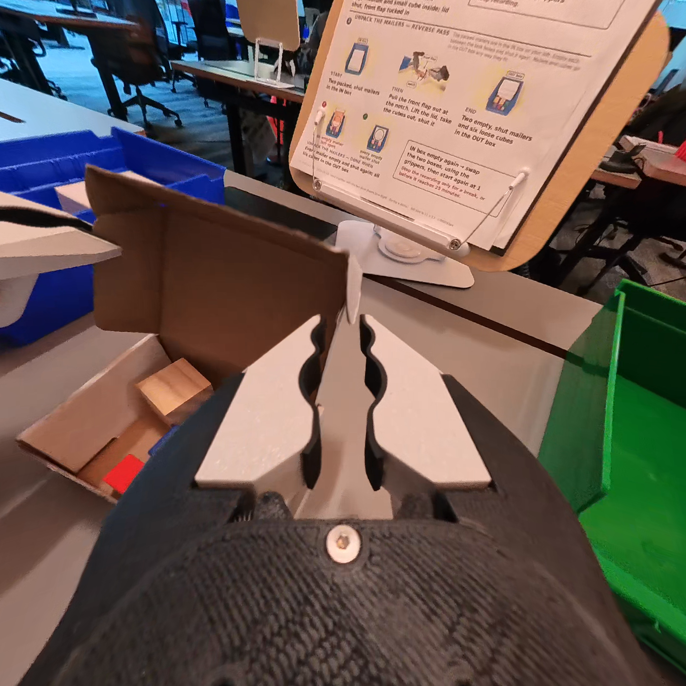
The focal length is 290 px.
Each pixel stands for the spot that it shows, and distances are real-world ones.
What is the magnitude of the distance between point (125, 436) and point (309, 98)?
0.435 m

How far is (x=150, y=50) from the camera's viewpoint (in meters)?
2.680

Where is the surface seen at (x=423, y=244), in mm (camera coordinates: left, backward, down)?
(-97, -344, -118)

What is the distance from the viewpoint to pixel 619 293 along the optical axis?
0.295 metres

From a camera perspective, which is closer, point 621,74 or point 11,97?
point 621,74

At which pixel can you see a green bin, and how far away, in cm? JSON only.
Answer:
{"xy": [631, 445], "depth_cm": 28.9}

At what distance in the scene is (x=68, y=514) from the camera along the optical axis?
19.4 centimetres

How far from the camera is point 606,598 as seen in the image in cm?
4.7

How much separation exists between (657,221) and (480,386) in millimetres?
2103

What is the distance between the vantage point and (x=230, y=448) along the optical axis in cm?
7.0

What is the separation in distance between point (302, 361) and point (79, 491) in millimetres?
224

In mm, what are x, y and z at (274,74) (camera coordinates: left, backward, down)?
(420, -1767, -1648)

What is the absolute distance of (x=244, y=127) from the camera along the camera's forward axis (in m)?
2.245

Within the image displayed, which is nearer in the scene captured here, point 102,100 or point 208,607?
point 208,607

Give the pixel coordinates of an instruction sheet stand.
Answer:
(427,255)

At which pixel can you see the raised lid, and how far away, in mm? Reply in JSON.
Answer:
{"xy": [240, 275], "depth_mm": 186}

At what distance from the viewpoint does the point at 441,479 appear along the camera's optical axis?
0.064 metres

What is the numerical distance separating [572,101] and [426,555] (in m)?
0.388

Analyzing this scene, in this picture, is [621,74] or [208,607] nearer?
[208,607]

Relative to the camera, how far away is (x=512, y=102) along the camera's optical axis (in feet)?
0.924
